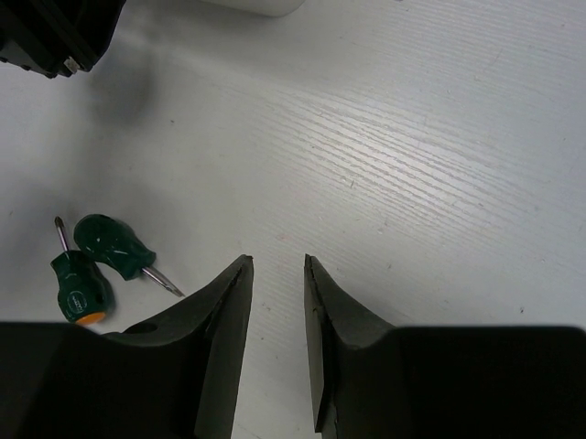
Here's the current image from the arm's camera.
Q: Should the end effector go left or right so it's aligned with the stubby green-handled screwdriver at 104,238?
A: left
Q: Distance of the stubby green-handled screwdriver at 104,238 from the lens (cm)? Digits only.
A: 26.9
